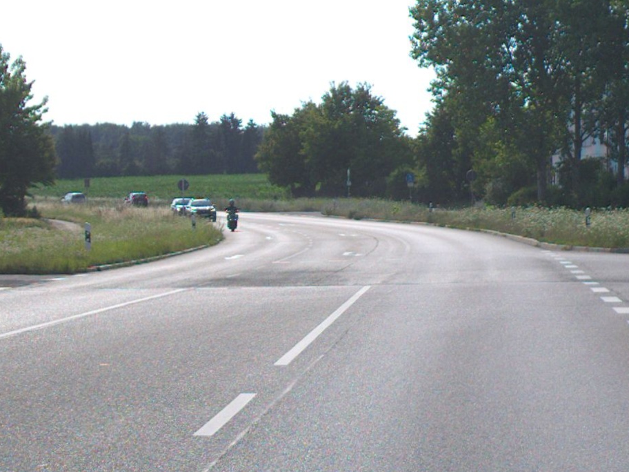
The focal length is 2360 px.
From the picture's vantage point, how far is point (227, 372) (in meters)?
20.4

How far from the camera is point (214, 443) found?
14599 millimetres

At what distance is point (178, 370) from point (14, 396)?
2871mm

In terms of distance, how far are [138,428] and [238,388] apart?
10.5 ft

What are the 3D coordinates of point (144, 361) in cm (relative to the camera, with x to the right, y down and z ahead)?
(-154, 113, 2153)

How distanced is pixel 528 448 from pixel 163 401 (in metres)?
3.85

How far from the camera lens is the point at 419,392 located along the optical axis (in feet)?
60.1

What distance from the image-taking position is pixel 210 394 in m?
18.2

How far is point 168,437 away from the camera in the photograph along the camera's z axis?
49.4ft

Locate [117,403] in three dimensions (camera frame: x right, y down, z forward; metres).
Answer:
(-1.44, 1.21, 17.28)

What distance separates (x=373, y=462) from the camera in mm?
13625

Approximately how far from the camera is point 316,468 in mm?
13316

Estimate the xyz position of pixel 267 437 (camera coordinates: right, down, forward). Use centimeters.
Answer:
(-30, 127, 1509)

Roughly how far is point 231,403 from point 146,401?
0.62 m

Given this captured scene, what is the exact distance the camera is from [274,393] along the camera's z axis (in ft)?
59.8

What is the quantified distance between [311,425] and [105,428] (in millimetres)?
1362

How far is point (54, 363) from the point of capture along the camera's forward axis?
21.5 metres
